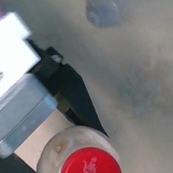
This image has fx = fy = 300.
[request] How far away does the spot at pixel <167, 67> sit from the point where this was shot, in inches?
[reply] 16.5
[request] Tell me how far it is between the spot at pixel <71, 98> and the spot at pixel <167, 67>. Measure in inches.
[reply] 9.2
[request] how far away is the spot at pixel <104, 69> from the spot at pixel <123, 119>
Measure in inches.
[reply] 2.9
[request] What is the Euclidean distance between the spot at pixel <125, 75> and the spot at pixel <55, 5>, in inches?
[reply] 5.6
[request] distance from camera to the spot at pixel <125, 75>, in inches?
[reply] 16.3
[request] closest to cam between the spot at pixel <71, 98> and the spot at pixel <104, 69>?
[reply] spot at pixel <71, 98>
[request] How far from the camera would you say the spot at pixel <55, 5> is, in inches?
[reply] 17.3
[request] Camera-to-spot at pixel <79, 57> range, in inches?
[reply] 16.5
